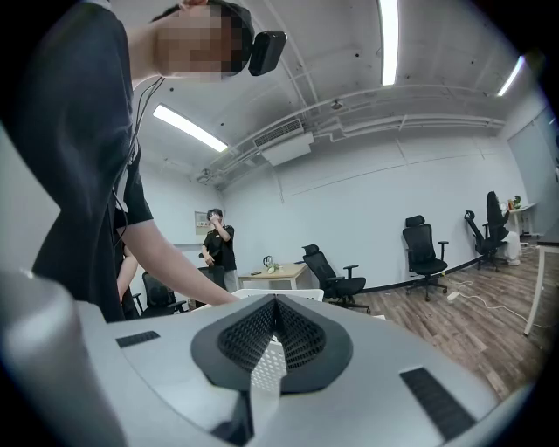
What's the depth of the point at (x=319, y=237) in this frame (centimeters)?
roughly 255.6 centimeters
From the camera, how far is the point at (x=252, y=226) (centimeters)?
roughly 323.5 centimeters
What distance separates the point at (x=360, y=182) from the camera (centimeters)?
roughly 222.9 centimeters
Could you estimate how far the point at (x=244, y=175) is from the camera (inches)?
roughly 131.4 inches
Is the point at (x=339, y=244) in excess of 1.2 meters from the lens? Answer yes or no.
yes
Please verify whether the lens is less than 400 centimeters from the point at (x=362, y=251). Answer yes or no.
yes
